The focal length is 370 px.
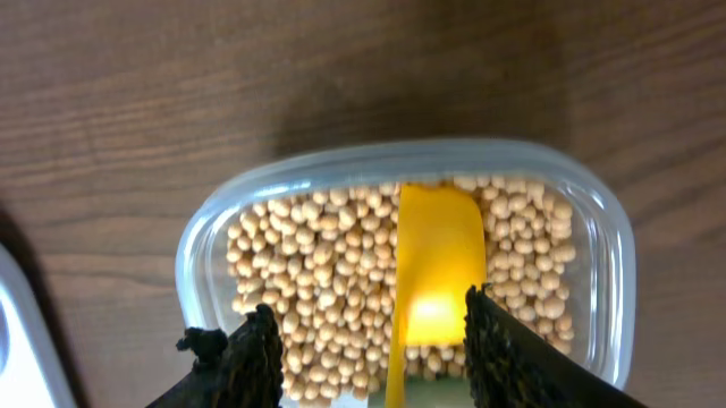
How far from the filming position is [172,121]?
199 millimetres

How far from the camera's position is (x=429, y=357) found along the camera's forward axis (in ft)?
0.526

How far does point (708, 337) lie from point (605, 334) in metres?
0.130

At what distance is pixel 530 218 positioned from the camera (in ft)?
0.454

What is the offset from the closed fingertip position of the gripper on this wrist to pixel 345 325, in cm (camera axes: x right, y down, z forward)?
(-0.6, 1.7, 5.9)

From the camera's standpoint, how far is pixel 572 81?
176 mm

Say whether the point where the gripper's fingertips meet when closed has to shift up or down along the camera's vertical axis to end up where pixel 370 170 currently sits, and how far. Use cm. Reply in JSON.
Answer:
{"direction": "up", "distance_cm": 4.6}

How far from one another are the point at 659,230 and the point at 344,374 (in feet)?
0.580

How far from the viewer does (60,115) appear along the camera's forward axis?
20.4 cm

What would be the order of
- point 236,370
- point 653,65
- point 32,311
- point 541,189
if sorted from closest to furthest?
point 236,370
point 541,189
point 653,65
point 32,311

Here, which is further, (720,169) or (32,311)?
(32,311)

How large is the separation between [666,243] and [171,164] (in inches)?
10.66

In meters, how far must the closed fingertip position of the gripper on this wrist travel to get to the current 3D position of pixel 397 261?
0.050

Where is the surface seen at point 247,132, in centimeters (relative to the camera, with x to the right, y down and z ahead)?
(-6.0, -3.8, 19.7)

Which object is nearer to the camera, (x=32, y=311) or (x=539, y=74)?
(x=539, y=74)

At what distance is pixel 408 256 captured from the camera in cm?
13.6

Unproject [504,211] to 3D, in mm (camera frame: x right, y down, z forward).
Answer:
(55, 3, 139)

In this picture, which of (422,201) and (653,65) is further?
(653,65)

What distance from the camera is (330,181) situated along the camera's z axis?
127 millimetres

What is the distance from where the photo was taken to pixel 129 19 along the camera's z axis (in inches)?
7.37

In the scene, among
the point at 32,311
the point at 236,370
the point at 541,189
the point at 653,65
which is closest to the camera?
the point at 236,370

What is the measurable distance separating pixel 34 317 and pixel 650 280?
364mm

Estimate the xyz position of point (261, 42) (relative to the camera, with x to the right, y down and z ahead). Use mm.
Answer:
(-49, -80, 185)

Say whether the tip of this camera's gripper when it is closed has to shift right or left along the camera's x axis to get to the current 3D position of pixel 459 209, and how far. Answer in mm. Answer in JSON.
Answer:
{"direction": "right", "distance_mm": 37}

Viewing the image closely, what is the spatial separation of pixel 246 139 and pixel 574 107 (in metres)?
0.168

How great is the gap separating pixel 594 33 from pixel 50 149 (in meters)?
0.295

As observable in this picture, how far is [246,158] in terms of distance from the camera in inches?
7.91
